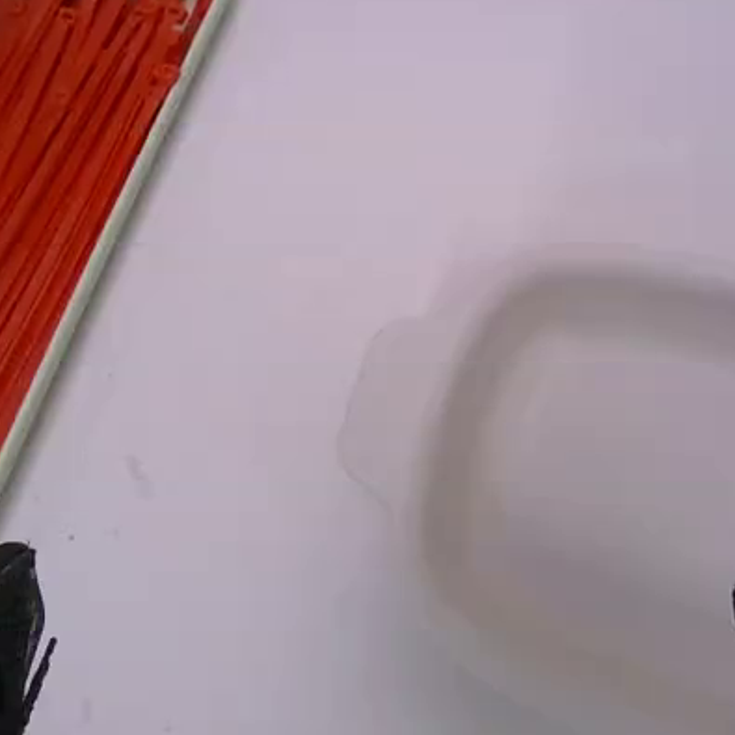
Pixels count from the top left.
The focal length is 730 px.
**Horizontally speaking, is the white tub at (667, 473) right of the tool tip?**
yes

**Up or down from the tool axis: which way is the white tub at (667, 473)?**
It's down in the gripper's frame.

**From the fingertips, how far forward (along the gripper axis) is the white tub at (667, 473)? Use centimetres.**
13.4 cm from the fingertips.

